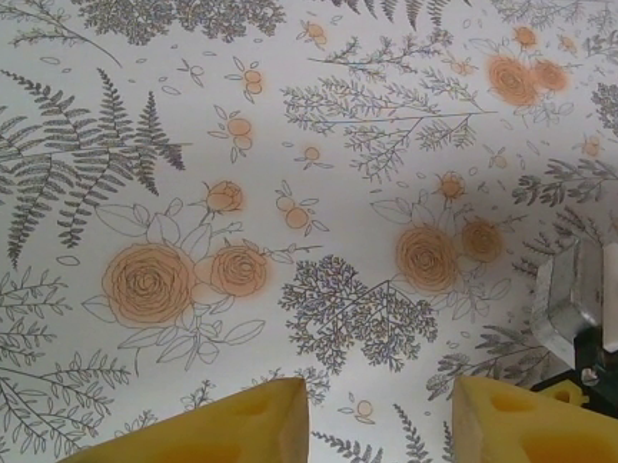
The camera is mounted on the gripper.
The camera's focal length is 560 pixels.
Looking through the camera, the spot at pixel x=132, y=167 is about 286 millimeters away.
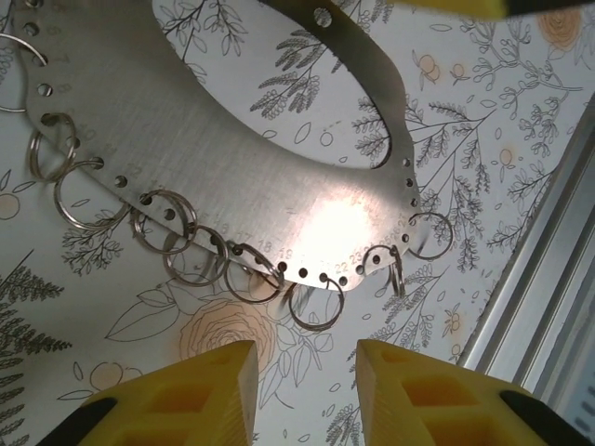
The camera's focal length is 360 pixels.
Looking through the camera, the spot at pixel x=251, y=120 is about 146 millimeters away.
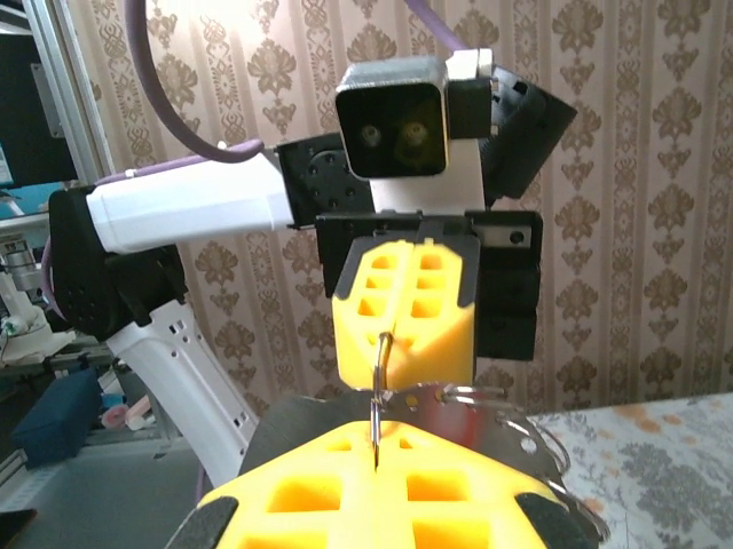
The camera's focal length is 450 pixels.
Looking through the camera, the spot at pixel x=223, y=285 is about 718 millimeters away.
